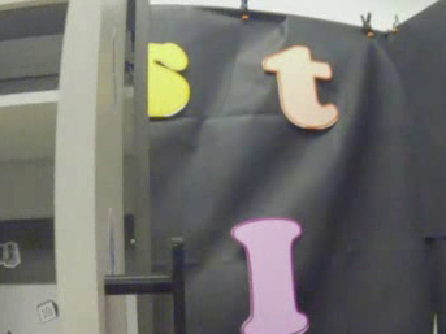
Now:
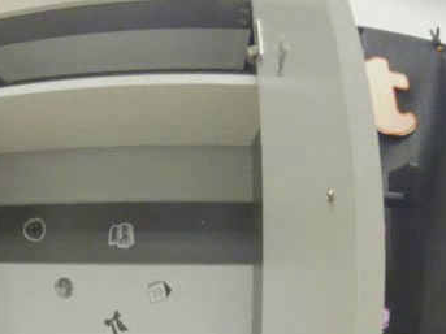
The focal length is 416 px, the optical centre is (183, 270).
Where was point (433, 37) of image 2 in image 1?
[364, 23]
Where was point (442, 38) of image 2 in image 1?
[373, 24]
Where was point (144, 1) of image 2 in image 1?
[6, 11]
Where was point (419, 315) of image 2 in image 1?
[343, 314]
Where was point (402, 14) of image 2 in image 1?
[337, 1]
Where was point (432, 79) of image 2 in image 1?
[359, 68]
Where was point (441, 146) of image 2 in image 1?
[367, 138]
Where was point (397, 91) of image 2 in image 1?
[318, 82]
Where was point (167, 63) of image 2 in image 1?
[47, 68]
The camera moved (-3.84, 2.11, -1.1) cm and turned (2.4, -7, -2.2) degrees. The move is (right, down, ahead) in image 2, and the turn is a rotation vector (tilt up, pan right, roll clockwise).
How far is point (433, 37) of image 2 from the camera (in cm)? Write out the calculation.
In image 1: (364, 23)
Lens distortion: too large to triangulate
Depth ≈ 35.0 cm
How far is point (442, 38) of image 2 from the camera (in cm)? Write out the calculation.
In image 1: (373, 24)
Lens distortion: too large to triangulate
Depth ≈ 34.8 cm
